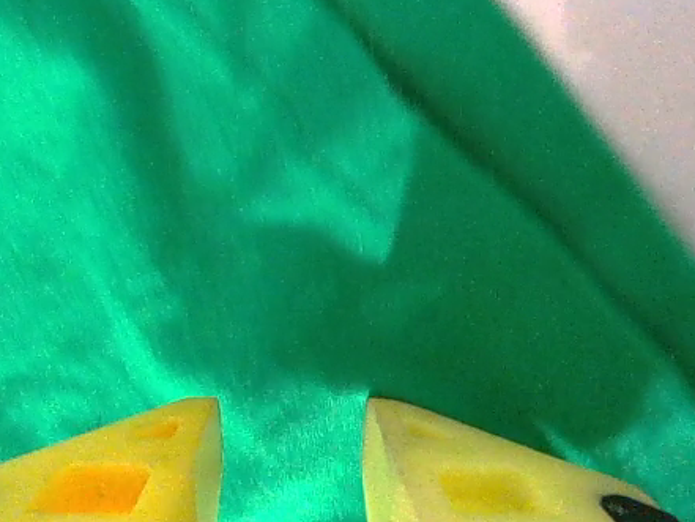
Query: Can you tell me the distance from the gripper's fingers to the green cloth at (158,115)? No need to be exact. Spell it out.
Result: Five centimetres.
